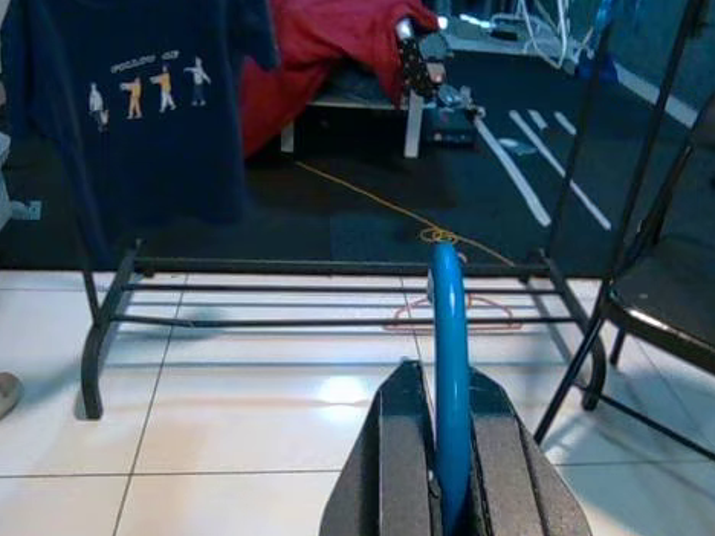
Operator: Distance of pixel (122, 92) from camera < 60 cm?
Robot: No
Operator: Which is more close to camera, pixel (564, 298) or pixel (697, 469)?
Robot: pixel (697, 469)
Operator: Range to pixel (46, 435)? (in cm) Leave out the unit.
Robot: 104.0
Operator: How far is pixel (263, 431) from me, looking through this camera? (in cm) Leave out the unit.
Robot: 107.9
